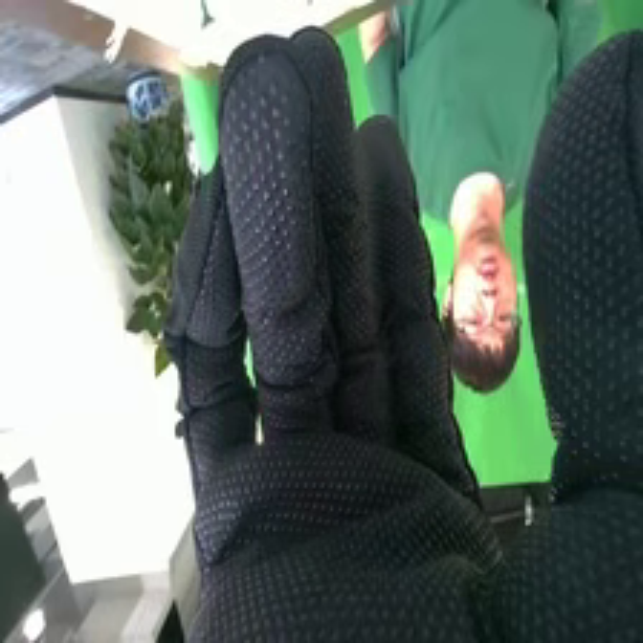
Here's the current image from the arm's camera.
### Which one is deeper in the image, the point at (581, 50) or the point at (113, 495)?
the point at (113, 495)

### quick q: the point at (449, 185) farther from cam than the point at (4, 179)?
no

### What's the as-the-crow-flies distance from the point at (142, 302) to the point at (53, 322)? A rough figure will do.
around 0.5 m

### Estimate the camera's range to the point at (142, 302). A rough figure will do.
around 2.0 m

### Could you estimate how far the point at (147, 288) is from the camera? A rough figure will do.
around 2.1 m

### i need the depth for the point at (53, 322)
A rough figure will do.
around 1.9 m

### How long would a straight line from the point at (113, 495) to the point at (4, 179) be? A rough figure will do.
around 1.2 m

